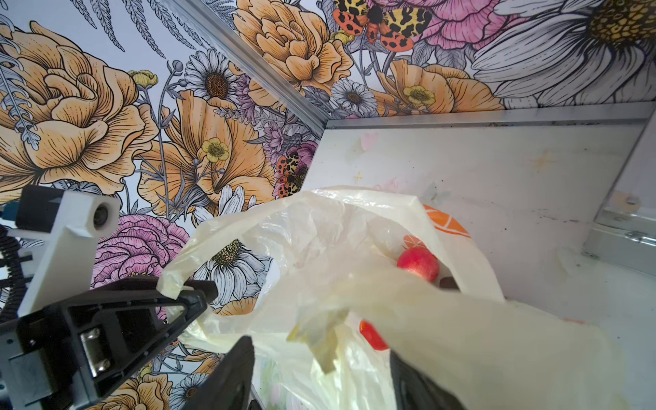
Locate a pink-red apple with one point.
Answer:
(417, 264)

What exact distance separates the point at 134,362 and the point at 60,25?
556 millimetres

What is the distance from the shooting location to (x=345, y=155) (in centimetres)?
62.2

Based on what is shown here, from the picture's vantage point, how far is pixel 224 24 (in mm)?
516

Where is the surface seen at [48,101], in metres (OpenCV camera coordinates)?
(-0.479, -0.192, 0.405)

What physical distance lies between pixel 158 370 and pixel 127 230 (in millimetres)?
384

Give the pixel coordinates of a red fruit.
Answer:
(373, 335)

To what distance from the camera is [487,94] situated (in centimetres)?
38.8

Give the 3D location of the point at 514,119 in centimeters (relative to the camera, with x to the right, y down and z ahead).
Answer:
(32.5, -15.5, 38.6)

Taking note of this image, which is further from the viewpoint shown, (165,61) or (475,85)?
(165,61)

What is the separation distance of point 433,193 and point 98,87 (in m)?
0.663

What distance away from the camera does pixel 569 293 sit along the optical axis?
0.281m

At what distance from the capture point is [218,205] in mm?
633

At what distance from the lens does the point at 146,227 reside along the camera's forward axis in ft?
1.772

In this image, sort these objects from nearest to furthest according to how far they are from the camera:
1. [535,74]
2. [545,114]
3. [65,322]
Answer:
[65,322]
[535,74]
[545,114]

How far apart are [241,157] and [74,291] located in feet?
1.659

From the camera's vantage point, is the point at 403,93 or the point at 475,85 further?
the point at 403,93

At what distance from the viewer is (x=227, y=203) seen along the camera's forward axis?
645 mm

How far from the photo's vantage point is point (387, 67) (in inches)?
16.96
